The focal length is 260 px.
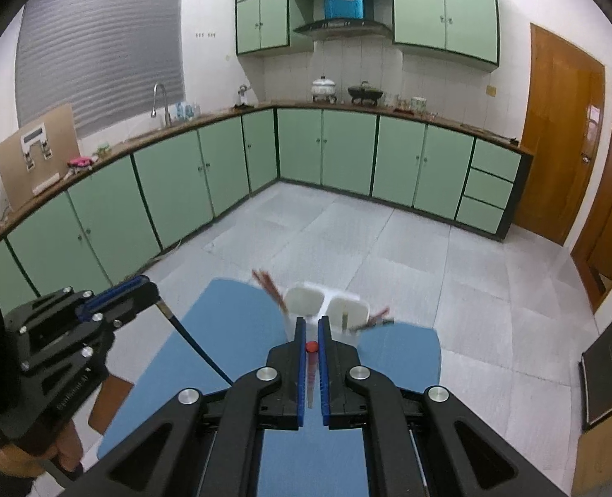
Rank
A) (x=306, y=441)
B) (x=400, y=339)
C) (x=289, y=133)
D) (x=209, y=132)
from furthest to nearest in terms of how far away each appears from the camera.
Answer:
(x=289, y=133), (x=209, y=132), (x=400, y=339), (x=306, y=441)

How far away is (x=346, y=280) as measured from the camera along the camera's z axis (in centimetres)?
135.7

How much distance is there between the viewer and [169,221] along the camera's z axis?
4.873ft

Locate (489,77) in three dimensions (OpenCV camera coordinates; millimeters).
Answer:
(1524, -1467, 1334)

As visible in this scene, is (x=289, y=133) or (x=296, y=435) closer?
(x=296, y=435)

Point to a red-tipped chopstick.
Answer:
(310, 374)

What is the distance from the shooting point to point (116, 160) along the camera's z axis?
3.354ft

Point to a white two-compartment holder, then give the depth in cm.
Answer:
(325, 304), 42.3 cm

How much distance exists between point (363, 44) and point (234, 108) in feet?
4.39

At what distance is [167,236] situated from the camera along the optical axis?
1511mm

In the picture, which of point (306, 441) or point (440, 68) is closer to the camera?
point (306, 441)

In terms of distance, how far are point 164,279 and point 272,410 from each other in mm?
1557

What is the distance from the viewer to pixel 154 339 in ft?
3.33

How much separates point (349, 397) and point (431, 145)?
1902mm

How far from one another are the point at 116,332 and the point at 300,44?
2.64 m

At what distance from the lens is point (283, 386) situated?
2.87 inches

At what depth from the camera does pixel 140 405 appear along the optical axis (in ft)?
1.17

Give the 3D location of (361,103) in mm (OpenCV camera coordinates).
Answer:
(464, -1245, 1878)

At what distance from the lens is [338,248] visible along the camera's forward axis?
158.8cm
